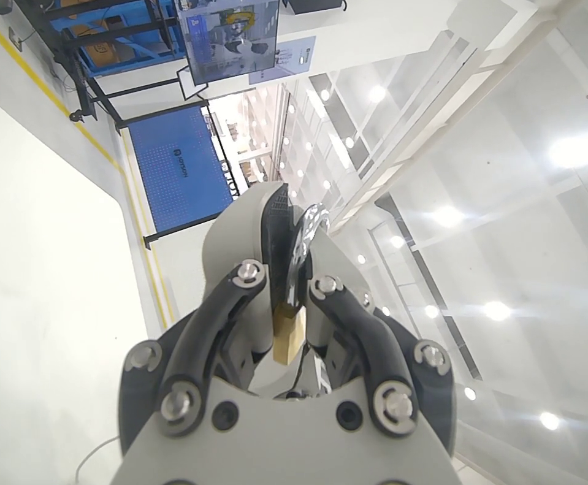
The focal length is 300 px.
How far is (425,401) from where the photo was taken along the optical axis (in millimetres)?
71

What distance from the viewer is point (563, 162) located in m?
3.903

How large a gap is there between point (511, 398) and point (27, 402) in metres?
6.956

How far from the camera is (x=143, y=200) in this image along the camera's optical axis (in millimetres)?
3258

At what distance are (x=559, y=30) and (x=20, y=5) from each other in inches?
236.98

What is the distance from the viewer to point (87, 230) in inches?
20.07

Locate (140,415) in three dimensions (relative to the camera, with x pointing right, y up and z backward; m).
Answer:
(-0.035, -0.039, -0.068)

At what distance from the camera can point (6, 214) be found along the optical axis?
1.042 feet

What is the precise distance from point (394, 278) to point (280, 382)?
678.6 cm

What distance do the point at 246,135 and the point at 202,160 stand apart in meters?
3.054

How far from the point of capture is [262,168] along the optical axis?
21.507 ft

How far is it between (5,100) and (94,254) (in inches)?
66.94

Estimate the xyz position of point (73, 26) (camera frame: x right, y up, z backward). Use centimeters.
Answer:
(-174.3, 168.5, -202.9)

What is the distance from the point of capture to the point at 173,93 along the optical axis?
3.195 metres

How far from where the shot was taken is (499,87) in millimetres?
4254

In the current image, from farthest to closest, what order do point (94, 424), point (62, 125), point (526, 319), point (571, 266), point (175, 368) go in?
1. point (526, 319)
2. point (571, 266)
3. point (62, 125)
4. point (94, 424)
5. point (175, 368)

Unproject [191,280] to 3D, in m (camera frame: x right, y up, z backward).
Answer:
(-1.103, -0.408, -3.199)

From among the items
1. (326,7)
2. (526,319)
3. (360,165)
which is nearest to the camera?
(326,7)

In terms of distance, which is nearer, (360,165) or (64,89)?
(64,89)

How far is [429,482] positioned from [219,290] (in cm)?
6.5

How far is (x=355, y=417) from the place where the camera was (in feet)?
0.221

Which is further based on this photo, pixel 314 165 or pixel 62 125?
pixel 314 165

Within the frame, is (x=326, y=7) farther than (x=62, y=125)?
Yes
